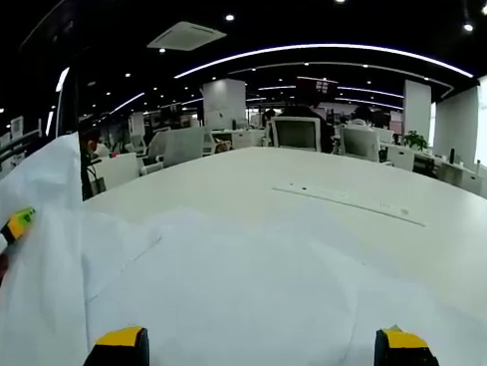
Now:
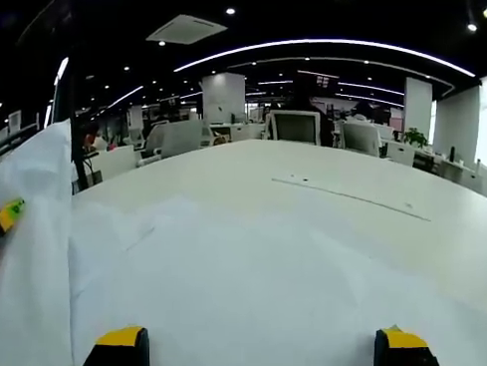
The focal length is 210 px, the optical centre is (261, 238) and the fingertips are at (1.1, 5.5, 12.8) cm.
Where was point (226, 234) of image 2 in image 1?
[230, 242]
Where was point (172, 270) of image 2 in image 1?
[180, 276]
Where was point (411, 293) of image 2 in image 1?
[406, 298]
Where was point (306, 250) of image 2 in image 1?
[305, 257]
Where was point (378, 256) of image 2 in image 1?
[374, 262]
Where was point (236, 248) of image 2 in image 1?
[240, 255]
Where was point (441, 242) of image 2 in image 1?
[437, 246]
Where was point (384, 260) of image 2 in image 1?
[380, 266]
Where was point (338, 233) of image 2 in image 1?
[335, 240]
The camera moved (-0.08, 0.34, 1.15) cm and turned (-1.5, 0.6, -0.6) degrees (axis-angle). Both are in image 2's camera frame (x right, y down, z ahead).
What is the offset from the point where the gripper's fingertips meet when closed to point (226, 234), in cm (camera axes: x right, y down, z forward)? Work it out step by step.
Same point in image 1: (230, 242)
Lens distortion: small
Without the rotation = (230, 242) rotated by (1.5, -0.6, 0.6) degrees = (228, 236)
Shift in x = 228 - 226 = 2 px, too small to triangulate
Depth by eye ≈ 21.4 cm
Right of the camera = (x - centre x) × depth / focal length = (226 - 261) × 21.4 / 210 = -3.6 cm
Down from the camera = (y - centre y) × depth / focal length = (234 - 238) × 21.4 / 210 = -0.4 cm
From the fingertips = (right, down, depth) - fingertips = (-3.6, -0.4, 21.4) - (1.1, 5.5, 12.8) = (-4.7, -5.9, 8.6) cm
If I closed now, would that point be between the fingertips? no
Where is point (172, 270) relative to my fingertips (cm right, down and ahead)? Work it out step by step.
Same point in image 1: (180, 276)
Lens distortion: small
Without the rotation = (180, 276) rotated by (1.5, -0.6, 0.6) degrees = (177, 270)
Shift in x = 177 - 172 = 5 px, too small to triangulate
Depth by eye ≈ 16.6 cm
Right of the camera ≈ -7.5 cm
Down from the camera ≈ 2.8 cm
From the fingertips = (right, down, depth) - fingertips = (-7.5, 2.8, 16.6) - (1.1, 5.5, 12.8) = (-8.6, -2.7, 3.8) cm
If I closed now, would that point be between the fingertips? no
